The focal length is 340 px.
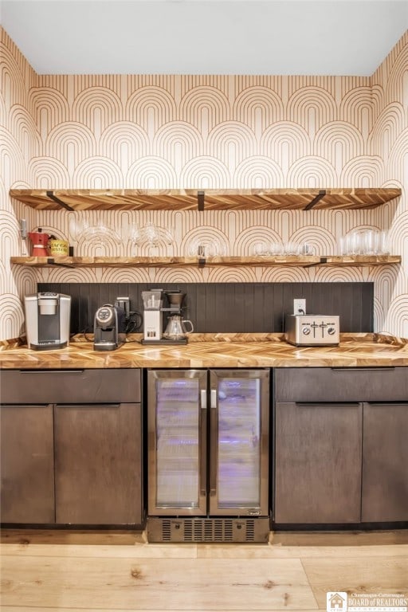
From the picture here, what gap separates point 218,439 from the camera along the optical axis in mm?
1826

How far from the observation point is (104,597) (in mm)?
1489

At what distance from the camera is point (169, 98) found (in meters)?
2.48

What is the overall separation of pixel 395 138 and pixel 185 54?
1.48 metres

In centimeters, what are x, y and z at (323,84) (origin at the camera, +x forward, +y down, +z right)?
(250, -161, 87)

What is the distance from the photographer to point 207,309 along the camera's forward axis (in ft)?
8.15

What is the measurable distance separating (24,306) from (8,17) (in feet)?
5.57

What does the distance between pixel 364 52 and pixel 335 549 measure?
2989mm

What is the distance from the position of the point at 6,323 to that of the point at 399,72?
2.91m

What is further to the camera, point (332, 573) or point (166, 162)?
point (166, 162)

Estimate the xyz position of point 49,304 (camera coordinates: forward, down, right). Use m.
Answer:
(2.07, -0.01, -0.93)

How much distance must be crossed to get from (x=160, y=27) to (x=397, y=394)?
8.14 ft

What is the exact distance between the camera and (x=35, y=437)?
179 cm

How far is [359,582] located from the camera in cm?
156

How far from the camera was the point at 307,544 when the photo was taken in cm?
180

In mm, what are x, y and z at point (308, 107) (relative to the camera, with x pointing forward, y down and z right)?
(2494, -1440, 762)

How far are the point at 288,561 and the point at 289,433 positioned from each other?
1.96ft

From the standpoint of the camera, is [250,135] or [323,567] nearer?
[323,567]

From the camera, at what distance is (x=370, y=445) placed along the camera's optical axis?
5.95ft

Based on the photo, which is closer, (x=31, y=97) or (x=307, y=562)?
(x=307, y=562)

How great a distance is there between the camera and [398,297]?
2.21m
